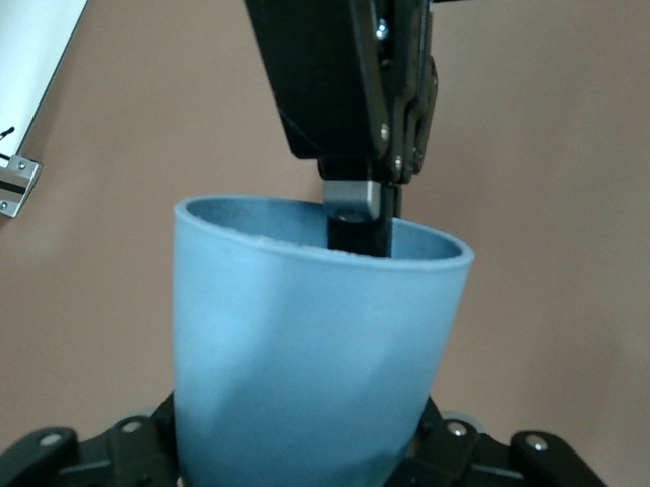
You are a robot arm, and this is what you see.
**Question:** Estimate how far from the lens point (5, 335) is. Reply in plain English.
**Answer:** It's about 0.517 m away.

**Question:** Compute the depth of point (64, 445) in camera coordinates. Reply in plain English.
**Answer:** The depth is 0.100 m.

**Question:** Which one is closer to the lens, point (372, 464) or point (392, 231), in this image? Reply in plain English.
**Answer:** Point (372, 464) is closest.

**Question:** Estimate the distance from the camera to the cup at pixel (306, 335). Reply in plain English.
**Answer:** Close to 0.086 m.

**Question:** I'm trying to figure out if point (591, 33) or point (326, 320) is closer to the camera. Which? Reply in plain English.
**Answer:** Going with point (326, 320).

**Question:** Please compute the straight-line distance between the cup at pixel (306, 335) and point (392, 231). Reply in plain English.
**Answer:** About 0.074 m, straight-line.

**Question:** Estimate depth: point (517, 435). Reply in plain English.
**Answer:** It's roughly 0.107 m from the lens.

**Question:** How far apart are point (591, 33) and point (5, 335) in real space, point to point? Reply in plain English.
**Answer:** It's about 0.888 m.

